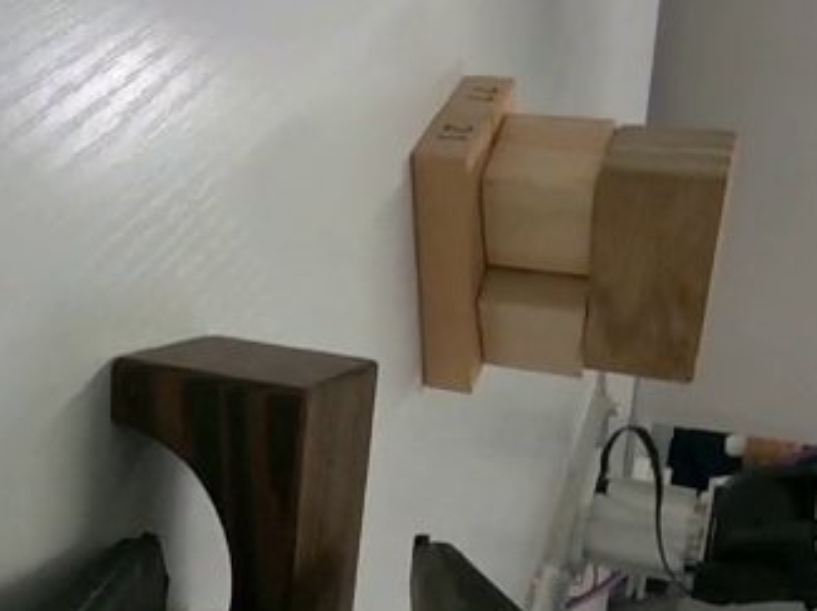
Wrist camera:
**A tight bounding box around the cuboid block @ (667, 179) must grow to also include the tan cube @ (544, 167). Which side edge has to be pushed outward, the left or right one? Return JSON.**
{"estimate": "left"}

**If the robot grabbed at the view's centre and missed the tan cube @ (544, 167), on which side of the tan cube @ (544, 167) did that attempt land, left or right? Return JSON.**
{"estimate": "left"}

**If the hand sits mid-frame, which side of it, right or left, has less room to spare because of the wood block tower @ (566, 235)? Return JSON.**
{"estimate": "right"}

